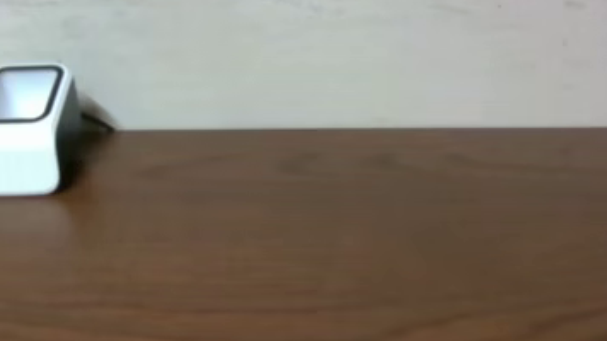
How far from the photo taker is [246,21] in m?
0.56

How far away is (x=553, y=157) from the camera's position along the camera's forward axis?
0.56m

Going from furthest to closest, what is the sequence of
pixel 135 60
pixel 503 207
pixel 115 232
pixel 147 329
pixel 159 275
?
1. pixel 135 60
2. pixel 503 207
3. pixel 115 232
4. pixel 159 275
5. pixel 147 329

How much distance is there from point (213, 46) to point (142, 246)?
0.25 m

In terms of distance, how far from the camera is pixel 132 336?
32.7 centimetres

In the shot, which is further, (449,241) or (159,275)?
(449,241)

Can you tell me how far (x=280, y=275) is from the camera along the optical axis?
0.39 metres

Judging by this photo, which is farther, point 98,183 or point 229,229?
point 98,183

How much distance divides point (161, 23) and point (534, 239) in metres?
0.40

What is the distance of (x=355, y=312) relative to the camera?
35.3 cm

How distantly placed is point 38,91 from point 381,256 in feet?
1.12

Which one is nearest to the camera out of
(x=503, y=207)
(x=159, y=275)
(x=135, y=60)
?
(x=159, y=275)

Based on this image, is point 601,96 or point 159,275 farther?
point 601,96

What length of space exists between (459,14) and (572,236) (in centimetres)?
24.5

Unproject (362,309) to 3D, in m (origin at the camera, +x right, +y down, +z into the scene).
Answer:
(0.037, 0.090, 0.355)

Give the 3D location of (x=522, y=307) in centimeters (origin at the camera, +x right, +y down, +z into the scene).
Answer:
(14.0, 8.9, 36.2)

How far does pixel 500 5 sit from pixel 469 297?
32.0cm

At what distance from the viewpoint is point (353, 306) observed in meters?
0.36

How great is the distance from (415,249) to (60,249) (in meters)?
0.27

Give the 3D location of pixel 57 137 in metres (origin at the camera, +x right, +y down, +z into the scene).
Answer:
(-0.213, -0.029, 0.465)

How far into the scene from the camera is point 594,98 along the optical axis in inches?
23.94

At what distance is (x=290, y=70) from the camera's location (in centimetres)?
58.6

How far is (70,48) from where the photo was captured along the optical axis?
1.863 feet
